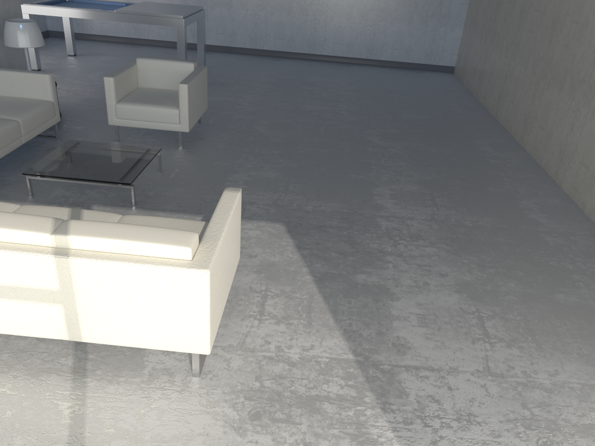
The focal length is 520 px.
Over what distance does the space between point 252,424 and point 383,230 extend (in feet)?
6.28

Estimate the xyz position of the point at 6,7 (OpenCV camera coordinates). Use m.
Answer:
(-2.89, -2.13, 5.11)

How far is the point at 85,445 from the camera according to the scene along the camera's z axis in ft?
6.46

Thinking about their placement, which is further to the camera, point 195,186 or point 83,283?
point 195,186

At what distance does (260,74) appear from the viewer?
7.71 meters

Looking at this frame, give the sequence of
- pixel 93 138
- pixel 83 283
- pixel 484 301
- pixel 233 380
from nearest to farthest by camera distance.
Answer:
1. pixel 83 283
2. pixel 233 380
3. pixel 484 301
4. pixel 93 138

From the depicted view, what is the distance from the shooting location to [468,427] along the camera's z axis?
2.18 metres

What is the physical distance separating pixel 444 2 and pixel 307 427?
7.97 meters

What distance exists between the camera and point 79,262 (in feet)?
6.69

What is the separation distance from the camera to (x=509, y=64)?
621cm

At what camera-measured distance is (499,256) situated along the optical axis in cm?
347

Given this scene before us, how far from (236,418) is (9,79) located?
152 inches

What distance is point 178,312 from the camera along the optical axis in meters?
2.12

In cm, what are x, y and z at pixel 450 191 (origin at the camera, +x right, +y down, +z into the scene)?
(130, -27, 437)

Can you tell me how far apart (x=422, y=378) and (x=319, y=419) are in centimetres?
56

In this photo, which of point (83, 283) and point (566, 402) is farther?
point (566, 402)

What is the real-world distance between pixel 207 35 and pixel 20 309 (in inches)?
297

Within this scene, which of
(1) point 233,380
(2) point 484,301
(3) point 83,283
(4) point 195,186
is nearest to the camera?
(3) point 83,283

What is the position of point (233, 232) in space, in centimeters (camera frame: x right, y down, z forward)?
(-32, 5, 258)

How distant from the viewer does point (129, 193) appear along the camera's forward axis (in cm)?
389

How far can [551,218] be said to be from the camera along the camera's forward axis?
4056 mm

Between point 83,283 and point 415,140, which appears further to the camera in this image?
point 415,140

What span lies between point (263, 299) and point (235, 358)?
18.9 inches
